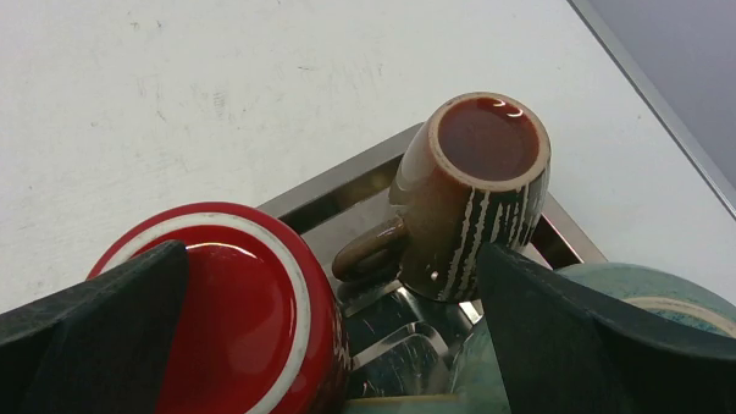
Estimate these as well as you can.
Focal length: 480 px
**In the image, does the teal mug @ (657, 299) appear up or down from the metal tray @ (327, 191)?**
down

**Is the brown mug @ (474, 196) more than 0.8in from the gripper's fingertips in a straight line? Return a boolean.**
true

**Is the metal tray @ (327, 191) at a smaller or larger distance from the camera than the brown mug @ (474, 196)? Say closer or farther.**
farther

